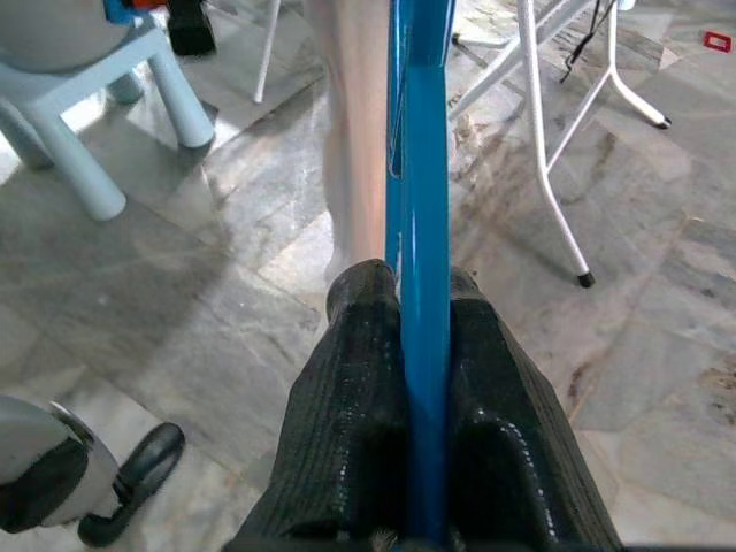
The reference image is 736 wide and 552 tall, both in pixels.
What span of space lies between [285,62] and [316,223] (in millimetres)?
517

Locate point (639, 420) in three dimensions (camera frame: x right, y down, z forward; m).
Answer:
(0.478, 0.262, 0.816)

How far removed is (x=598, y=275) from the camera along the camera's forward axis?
3.113 feet

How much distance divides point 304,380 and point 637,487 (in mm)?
902

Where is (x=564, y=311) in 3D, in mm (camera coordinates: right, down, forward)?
(382, 78, 907)

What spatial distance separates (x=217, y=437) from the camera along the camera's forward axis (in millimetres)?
777

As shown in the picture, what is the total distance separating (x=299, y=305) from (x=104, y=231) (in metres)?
0.437

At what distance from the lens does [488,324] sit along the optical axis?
6.9 cm

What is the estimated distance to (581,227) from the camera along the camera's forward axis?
39.61 inches

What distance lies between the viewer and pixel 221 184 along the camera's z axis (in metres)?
1.019

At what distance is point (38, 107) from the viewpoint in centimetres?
78.1

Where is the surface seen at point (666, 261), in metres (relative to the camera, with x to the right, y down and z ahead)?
(0.626, -0.020, 0.974)

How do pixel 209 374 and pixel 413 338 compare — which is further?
pixel 209 374

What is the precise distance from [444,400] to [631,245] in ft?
3.550

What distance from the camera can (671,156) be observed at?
1119mm

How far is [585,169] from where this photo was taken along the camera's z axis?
3.568 feet

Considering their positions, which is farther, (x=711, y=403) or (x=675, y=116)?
(x=675, y=116)

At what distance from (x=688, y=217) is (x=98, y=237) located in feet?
4.143

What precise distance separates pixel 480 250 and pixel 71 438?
2.500 feet

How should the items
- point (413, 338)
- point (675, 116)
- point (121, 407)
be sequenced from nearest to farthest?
point (413, 338) → point (121, 407) → point (675, 116)

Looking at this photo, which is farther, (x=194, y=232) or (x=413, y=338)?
(x=194, y=232)

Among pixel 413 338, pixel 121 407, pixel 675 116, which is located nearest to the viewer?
pixel 413 338

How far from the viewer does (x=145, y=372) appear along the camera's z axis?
82.7 centimetres
